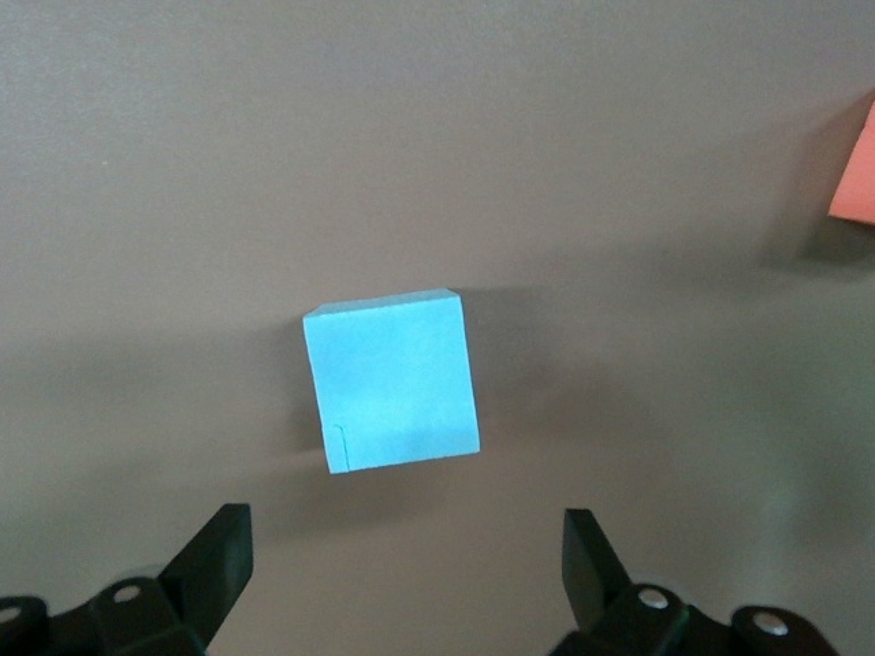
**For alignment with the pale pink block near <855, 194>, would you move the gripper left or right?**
right

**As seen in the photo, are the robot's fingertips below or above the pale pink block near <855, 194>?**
below

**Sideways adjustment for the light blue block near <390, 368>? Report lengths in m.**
left 0.008 m

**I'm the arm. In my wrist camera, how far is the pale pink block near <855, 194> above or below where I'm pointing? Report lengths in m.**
up 0.121 m

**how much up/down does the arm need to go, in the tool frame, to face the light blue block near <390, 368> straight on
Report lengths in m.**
up 0.047 m

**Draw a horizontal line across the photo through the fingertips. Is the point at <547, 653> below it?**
yes

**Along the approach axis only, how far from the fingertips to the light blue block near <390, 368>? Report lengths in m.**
0.032 m

